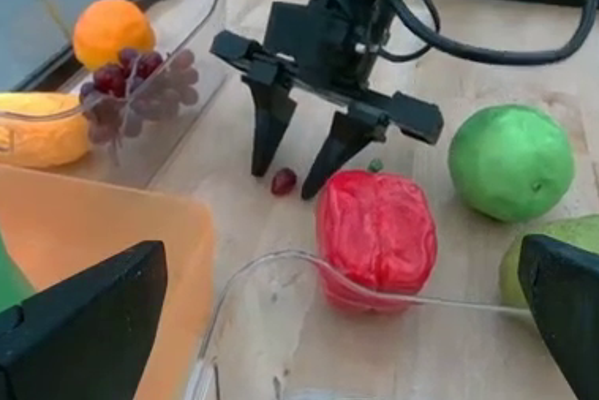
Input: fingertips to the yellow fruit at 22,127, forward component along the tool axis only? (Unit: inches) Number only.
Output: 8.5
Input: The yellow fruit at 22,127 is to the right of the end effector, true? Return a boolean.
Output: False
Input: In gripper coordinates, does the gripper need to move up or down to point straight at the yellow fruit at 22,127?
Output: down
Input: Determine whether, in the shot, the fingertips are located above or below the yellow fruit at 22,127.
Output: Below
